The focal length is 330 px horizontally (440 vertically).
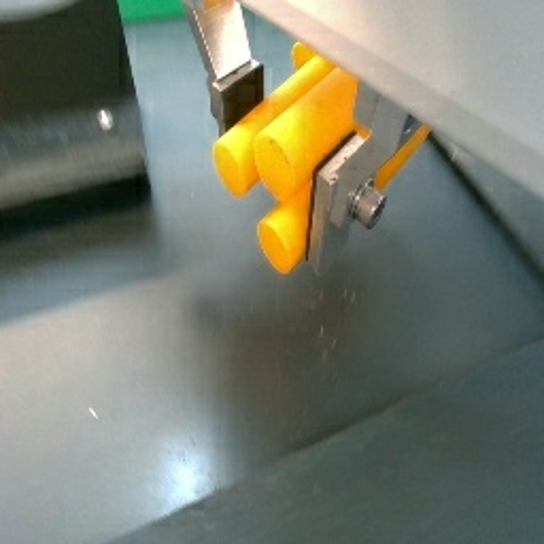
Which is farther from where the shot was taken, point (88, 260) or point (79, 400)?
point (88, 260)

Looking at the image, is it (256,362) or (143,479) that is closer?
(143,479)

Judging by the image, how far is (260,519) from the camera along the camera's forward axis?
11.0 centimetres

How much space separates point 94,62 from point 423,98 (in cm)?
22.9

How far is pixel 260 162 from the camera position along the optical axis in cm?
12.4

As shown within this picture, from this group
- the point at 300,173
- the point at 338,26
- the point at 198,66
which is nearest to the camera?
the point at 338,26

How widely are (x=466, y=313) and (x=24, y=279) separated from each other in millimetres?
239

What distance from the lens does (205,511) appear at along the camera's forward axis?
0.12 m

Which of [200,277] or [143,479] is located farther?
[200,277]

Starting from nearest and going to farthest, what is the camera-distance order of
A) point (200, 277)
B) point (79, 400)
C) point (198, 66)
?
point (79, 400), point (200, 277), point (198, 66)

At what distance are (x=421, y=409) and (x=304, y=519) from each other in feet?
0.21

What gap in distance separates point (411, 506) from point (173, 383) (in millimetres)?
104

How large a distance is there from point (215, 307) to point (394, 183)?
138mm

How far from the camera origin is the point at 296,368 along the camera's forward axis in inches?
6.31

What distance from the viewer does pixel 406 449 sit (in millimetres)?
121

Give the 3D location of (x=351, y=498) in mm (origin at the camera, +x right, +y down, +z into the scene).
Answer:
(28, 56, 109)

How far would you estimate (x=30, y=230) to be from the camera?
0.19 metres

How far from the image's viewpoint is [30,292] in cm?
17.3

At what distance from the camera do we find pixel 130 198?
0.21 meters

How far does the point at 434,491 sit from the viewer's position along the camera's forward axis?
104 millimetres

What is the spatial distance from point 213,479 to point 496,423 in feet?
0.36

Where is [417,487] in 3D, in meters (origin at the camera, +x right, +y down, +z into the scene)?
(0.049, 0.052, 0.106)

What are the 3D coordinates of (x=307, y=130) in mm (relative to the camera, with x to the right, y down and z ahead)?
(15, -37, 117)
